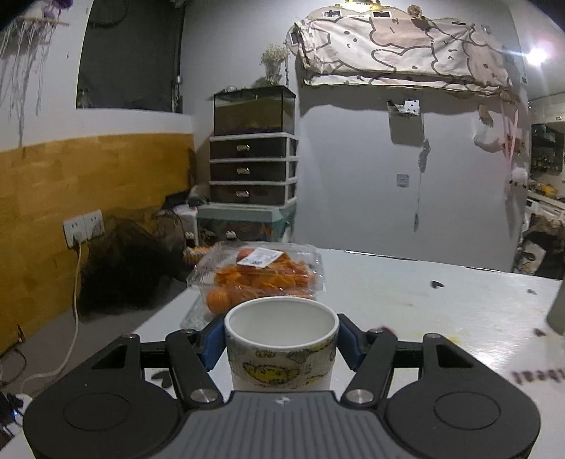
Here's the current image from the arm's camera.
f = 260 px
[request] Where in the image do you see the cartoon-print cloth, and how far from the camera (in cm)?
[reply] (403, 58), 77.2 cm
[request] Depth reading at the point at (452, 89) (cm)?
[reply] 75.0 cm
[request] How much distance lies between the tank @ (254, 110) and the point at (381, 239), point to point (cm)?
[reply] 77.3 cm
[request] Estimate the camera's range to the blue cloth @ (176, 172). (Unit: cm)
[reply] I don't see a blue cloth.
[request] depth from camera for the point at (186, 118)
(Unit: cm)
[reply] 115.2 cm
